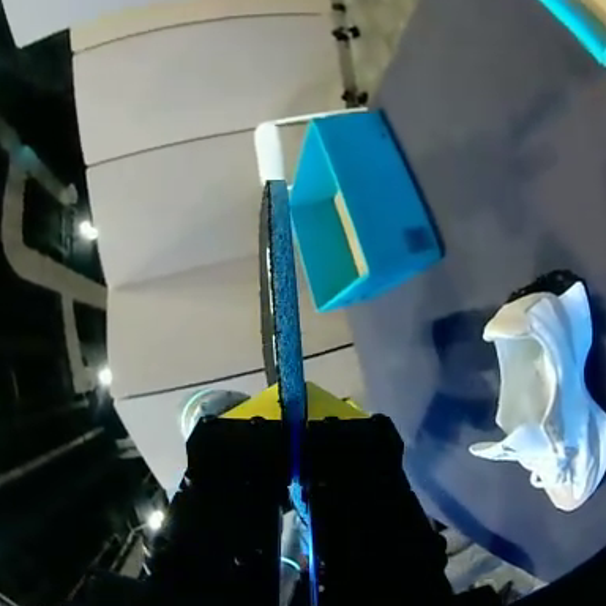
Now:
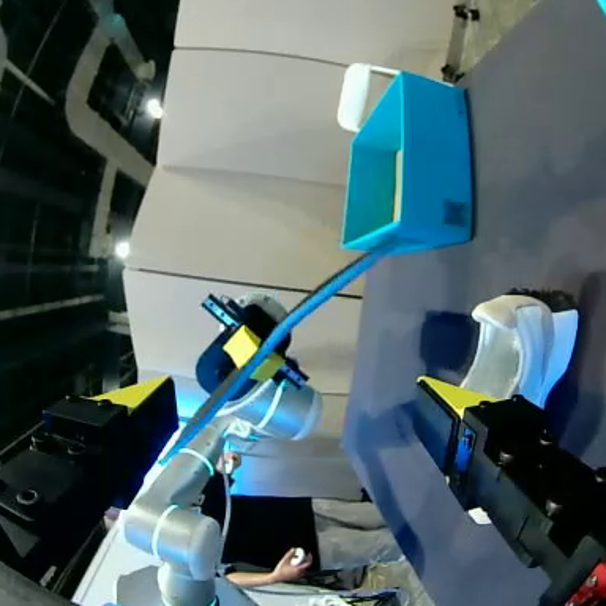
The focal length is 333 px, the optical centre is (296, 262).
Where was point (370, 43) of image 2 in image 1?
[267, 98]
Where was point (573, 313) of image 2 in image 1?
[577, 285]
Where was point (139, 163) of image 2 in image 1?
[91, 288]
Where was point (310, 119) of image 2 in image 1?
[237, 193]
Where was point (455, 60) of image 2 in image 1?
[351, 83]
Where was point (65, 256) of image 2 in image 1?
[53, 399]
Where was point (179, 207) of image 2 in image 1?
[143, 323]
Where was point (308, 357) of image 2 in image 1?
hidden
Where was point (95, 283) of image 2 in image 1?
[91, 417]
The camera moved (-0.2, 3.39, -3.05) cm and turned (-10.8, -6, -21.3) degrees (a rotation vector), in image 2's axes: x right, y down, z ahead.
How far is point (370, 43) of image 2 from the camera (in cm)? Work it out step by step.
Match in image 1: (267, 98)
Lens distortion: too large to triangulate
Depth ≈ 174.9 cm
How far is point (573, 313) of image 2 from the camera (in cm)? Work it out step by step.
Match in image 1: (577, 285)
Lens distortion: too large to triangulate
Depth ≈ 26.4 cm
